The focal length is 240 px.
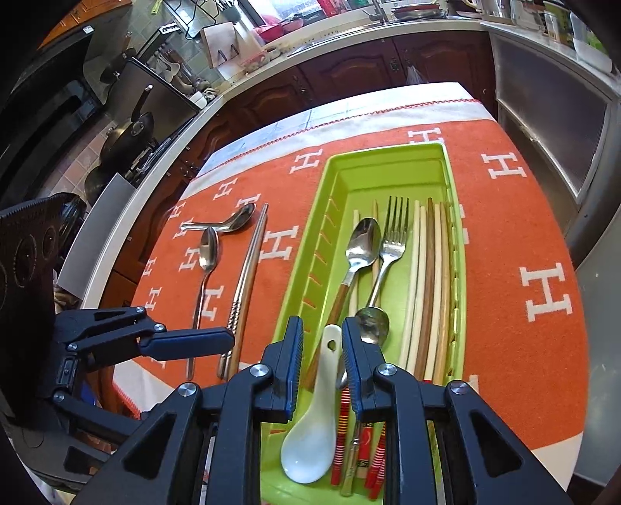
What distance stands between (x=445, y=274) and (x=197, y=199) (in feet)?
1.586

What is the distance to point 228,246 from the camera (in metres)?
0.307

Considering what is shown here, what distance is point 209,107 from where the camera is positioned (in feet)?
2.324

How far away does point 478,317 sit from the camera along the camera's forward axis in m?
0.143

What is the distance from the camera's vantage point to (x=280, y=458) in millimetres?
135

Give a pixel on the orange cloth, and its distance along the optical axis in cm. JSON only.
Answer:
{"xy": [516, 217], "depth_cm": 16.1}

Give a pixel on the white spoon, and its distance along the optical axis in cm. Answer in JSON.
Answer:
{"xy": [314, 438], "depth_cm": 13.3}

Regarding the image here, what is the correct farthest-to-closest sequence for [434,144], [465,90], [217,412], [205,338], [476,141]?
[465,90], [476,141], [434,144], [205,338], [217,412]

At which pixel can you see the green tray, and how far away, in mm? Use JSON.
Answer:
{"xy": [388, 163], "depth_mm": 215}

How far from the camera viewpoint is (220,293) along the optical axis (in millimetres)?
268

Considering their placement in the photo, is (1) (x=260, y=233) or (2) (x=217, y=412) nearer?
(2) (x=217, y=412)

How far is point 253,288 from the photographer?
0.816ft

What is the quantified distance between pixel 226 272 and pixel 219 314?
0.182 feet

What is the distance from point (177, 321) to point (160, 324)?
0.626 feet

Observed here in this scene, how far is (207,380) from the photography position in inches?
8.41

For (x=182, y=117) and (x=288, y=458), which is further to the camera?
(x=182, y=117)

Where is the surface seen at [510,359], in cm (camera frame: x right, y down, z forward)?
(13.2, 6.5, 11.7)

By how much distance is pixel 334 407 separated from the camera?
14.0cm

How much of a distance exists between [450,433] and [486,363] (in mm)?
104

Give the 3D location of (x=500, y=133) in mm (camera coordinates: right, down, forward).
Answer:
(239, -178, 212)
